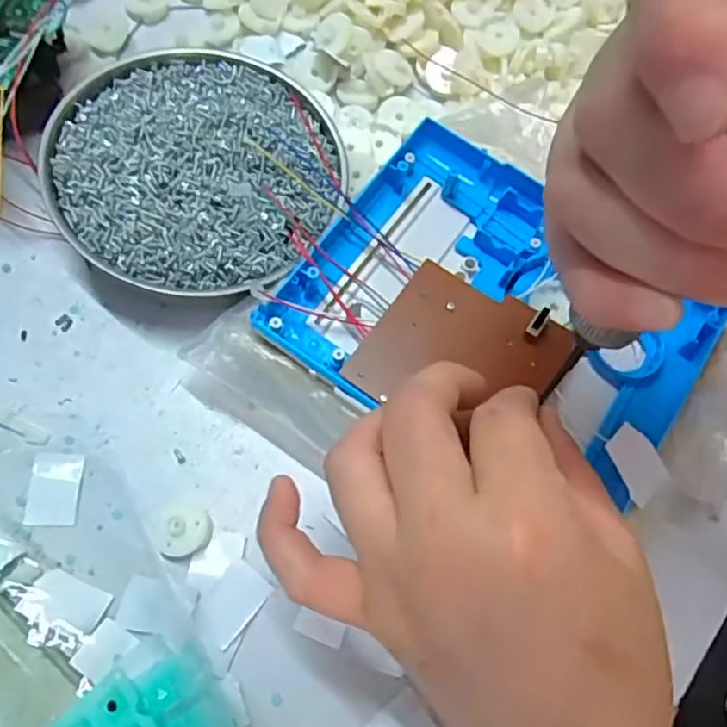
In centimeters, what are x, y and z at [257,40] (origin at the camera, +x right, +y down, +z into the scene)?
(-5.8, -17.6, 35.8)

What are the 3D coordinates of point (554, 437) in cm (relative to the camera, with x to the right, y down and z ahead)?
(6.5, 2.5, 22.4)

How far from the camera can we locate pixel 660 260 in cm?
14.2

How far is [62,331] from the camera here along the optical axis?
29.8 centimetres

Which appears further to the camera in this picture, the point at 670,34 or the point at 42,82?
the point at 42,82

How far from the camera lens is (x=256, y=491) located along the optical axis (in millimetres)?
283

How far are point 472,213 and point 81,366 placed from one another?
0.624 feet

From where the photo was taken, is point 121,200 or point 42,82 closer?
point 121,200

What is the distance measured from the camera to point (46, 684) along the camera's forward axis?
0.789 ft

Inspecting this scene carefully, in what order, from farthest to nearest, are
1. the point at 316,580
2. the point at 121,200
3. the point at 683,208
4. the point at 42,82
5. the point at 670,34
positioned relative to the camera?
1. the point at 42,82
2. the point at 121,200
3. the point at 316,580
4. the point at 683,208
5. the point at 670,34

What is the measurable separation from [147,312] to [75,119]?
0.314 ft

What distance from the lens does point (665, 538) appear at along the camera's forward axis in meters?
0.295

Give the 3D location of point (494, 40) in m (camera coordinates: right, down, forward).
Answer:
(0.071, -0.175, 0.359)

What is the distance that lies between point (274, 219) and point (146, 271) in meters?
0.061

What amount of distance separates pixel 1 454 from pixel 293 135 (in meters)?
0.193

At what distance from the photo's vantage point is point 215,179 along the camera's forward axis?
0.301 metres

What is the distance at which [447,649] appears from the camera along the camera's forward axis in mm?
186

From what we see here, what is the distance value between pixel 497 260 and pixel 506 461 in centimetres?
13.6

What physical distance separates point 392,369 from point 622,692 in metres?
0.139

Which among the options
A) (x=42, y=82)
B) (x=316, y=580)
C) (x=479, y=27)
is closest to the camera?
(x=316, y=580)

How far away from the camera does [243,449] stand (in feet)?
0.947

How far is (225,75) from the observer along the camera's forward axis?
329mm

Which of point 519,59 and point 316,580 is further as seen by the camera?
point 519,59
